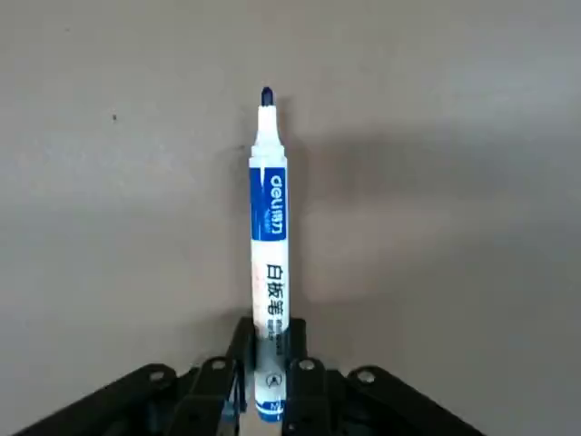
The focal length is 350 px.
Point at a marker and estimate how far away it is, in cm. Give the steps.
Pixel: (269, 191)
Opposite edges: (252, 255), (287, 254)
Apparent size = √((287 − 252)² + (255 − 254)²) = 35 px
Physical size ≈ 1.3 cm
Distance = focal length × physical size / apparent size = 350 × 1.3 / 35 = 13.0 cm
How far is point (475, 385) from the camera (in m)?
0.168
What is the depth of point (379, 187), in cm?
15.4
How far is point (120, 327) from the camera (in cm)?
16.7
